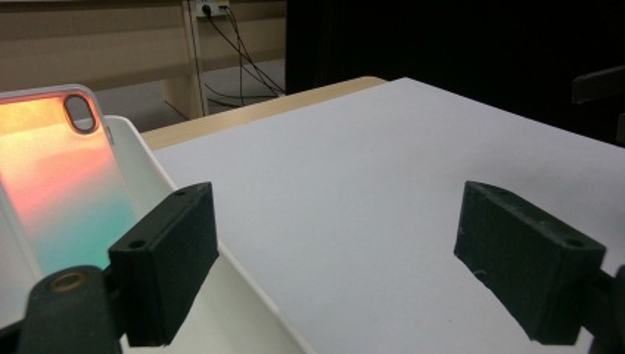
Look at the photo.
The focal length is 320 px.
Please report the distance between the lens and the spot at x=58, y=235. 10.1 in
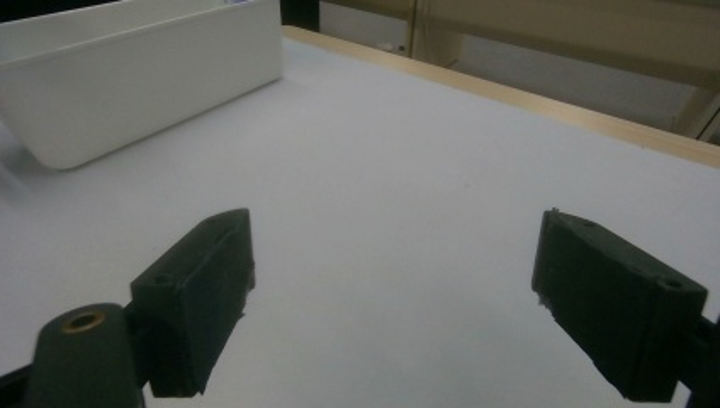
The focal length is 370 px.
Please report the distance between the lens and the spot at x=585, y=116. 17.3 in
